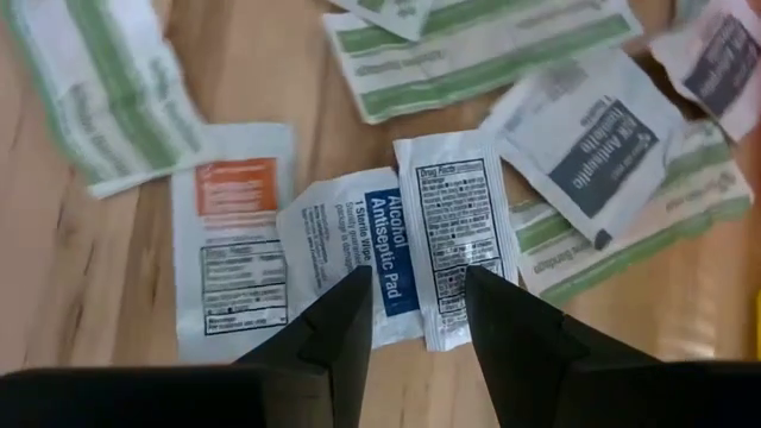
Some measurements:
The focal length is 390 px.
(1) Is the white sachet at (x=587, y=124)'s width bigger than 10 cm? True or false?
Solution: False
